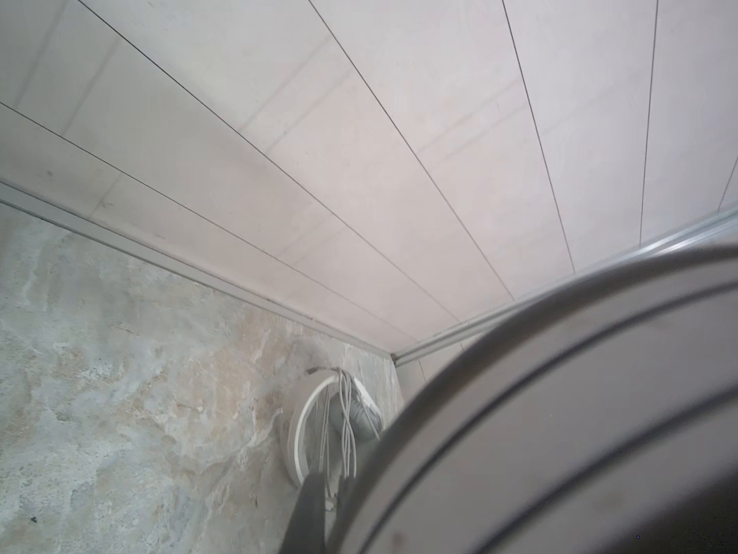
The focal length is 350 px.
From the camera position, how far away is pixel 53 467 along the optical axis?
9.90 inches

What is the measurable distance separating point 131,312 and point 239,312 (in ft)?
0.547

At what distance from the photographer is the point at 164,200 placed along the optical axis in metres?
0.405

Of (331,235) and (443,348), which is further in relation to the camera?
(443,348)

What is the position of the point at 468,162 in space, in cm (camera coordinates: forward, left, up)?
(49.3, -12.9, 14.2)

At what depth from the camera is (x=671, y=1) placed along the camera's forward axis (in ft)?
1.279

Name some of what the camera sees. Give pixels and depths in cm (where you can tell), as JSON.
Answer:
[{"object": "pale-grey headset", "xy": [298, 434], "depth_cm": 44.2}, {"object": "white headset", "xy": [597, 418]}]

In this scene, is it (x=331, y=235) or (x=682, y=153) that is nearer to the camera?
(x=331, y=235)

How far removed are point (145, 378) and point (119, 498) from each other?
109mm

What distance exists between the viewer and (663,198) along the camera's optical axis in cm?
67.5

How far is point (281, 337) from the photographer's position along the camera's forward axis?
58.3 cm

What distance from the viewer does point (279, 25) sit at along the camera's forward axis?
11.90 inches

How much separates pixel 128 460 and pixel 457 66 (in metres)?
0.496

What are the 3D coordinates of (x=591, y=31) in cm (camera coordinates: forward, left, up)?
(39.2, -21.9, 23.0)

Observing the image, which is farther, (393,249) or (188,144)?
(393,249)

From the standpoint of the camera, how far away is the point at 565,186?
586mm

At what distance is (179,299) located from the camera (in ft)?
1.421

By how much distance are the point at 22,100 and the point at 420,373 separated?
2.999 ft
